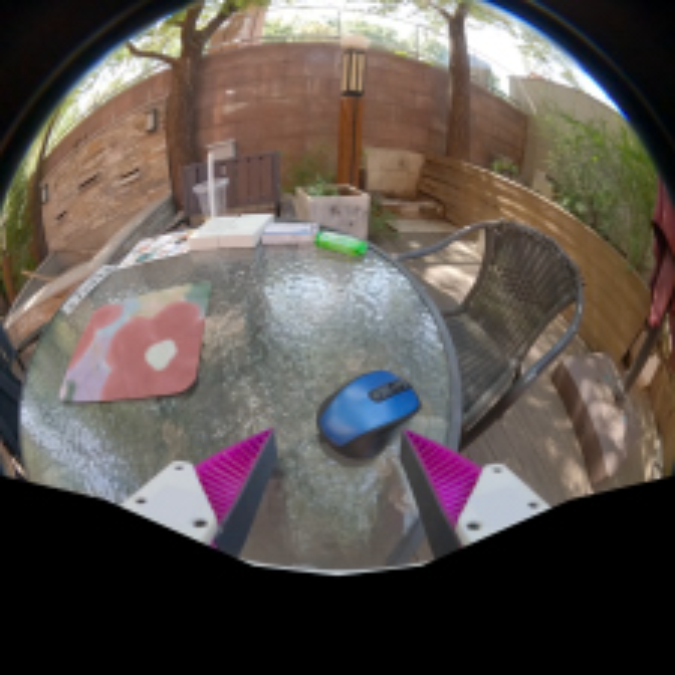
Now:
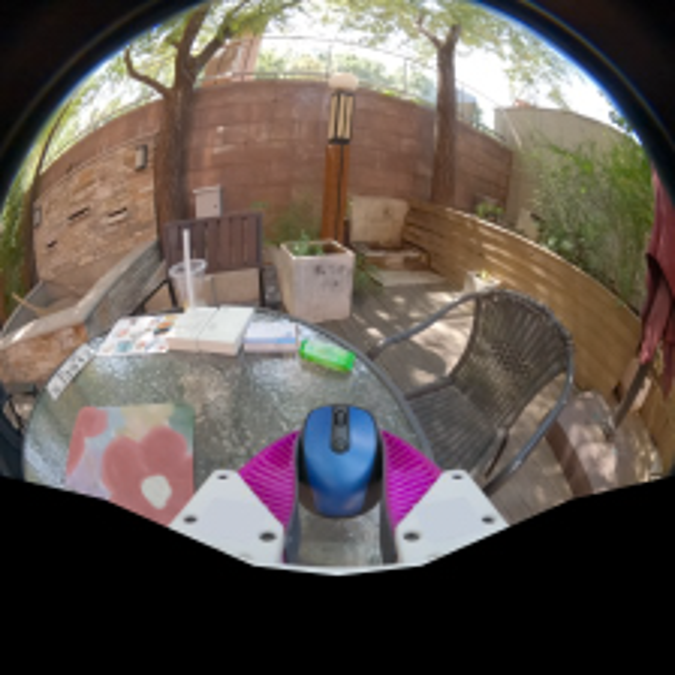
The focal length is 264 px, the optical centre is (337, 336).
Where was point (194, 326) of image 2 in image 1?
[215, 228]
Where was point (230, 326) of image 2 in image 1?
[250, 226]
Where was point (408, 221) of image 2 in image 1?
[423, 173]
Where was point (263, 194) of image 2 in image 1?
[277, 146]
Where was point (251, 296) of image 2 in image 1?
hidden
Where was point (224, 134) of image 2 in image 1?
[235, 93]
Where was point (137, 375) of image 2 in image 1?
[156, 273]
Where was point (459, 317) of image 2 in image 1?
[472, 265]
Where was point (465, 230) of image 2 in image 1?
[480, 183]
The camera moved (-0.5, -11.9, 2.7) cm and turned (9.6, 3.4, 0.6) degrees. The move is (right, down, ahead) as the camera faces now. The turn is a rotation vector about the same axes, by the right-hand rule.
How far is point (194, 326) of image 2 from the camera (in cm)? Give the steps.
Same point in image 1: (215, 228)
Lens distortion: too large to triangulate
Estimated depth ≈ 45.2 cm
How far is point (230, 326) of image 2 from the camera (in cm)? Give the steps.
Same point in image 1: (250, 226)
Lens distortion: too large to triangulate
Estimated depth ≈ 46.3 cm
